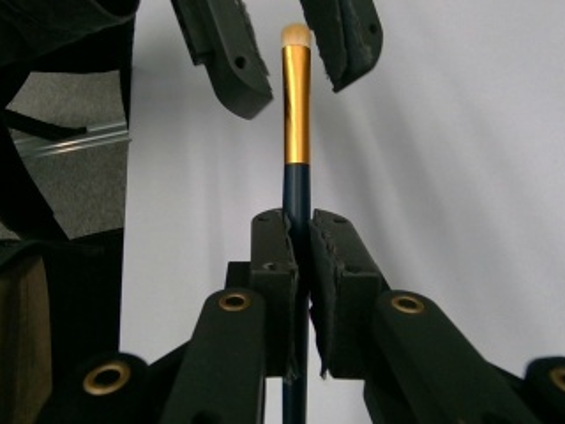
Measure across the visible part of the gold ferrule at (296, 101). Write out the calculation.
Physical size ~ 2.7 cm
Endpoints: (296, 46), (296, 161)
Size in the image = 161 - 46 = 115 px
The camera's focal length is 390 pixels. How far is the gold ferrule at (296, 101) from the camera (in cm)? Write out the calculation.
Distance from the camera = focal length * physical size / size in the image = 390 * 2.7 / 115 = 9.2 cm
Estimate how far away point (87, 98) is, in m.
1.297
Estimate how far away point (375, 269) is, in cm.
7.3
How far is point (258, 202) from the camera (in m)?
0.239
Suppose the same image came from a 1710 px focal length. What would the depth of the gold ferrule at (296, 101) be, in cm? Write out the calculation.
Distance from the camera = focal length * physical size / size in the image = 1710 * 2.7 / 115 = 40.1 cm
